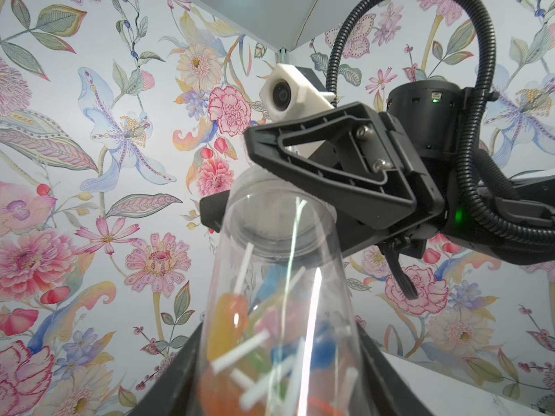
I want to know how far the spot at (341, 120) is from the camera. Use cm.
The spot at (341, 120) sits about 11.2 cm away.
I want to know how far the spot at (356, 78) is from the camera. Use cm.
The spot at (356, 78) sits about 75.0 cm away.
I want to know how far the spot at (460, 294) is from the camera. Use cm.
The spot at (460, 294) sits about 59.6 cm away.
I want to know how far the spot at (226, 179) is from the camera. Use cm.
The spot at (226, 179) sits about 73.1 cm away.
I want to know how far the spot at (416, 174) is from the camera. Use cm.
The spot at (416, 174) sits about 11.6 cm away.
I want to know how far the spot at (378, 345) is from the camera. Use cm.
The spot at (378, 345) sits about 74.1 cm away.
